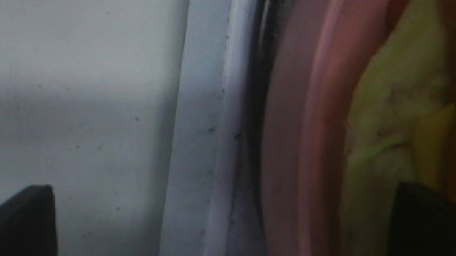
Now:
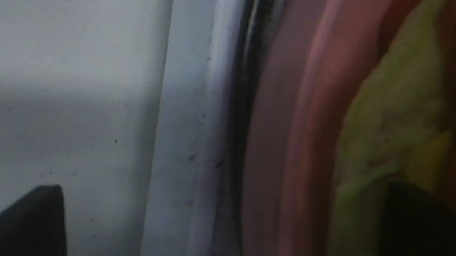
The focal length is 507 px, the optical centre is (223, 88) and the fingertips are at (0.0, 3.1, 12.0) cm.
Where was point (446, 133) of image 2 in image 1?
[449, 106]
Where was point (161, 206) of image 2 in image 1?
[182, 176]
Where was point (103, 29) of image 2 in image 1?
[124, 15]
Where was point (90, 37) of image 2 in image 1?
[112, 21]
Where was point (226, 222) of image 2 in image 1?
[245, 190]
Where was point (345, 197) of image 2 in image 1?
[356, 165]
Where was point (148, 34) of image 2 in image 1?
[166, 19]
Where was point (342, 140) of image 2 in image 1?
[353, 112]
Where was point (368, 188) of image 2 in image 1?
[378, 156]
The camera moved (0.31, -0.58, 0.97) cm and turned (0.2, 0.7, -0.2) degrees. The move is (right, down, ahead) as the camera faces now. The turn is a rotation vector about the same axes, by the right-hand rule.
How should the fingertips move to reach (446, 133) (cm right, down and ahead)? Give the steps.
Same point in image 1: (449, 106)
Lens distortion: small
Without the rotation = (449, 106) rotated by (-0.2, -0.7, 0.2) degrees = (442, 108)
Disparity in y = 108 - 133 = -25 px
Pixels from centre = 108 - 88 = 20 px
Depth = (focal length * move down - pixels from centre * move ahead) / disparity = (507 * (-0.58) - 20 * 0.97) / (-25) = (-294.06 - 19.4) / (-25) = -313.46 / (-25) = 12.5 cm
Right of the camera = (x - centre x) * depth / focal length = (446 - 223) * 12.5 / 507 = 5.5 cm
Down from the camera = (y - centre y) * depth / focal length = (133 - 88) * 12.5 / 507 = 1.1 cm
Offset = (right, down, depth) - fingertips = (5.5, 1.1, 12.5) - (0.0, 3.1, 12.0) = (5.5, -2.0, 0.5) cm
Is that point where the fingertips would close? no
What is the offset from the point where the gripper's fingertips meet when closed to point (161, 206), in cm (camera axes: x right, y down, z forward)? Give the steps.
Same point in image 1: (182, 176)
Lens distortion: small
Without the rotation = (182, 176) rotated by (-0.2, -0.7, 0.2) degrees = (175, 178)
Disparity in y = 178 - 206 = -28 px
Pixels from centre = 178 - 88 = 90 px
Depth = (focal length * move down - pixels from centre * move ahead) / disparity = (507 * (-0.58) - 90 * 0.97) / (-28) = (-294.06 - 87.3) / (-28) = -381.36 / (-28) = 13.6 cm
Right of the camera = (x - centre x) * depth / focal length = (161 - 223) * 13.6 / 507 = -1.7 cm
Down from the camera = (y - centre y) * depth / focal length = (206 - 88) * 13.6 / 507 = 3.2 cm
Offset = (right, down, depth) - fingertips = (-1.7, 3.2, 13.6) - (0.0, 3.1, 12.0) = (-1.7, 0.1, 1.6) cm
Is that point where the fingertips would close? maybe
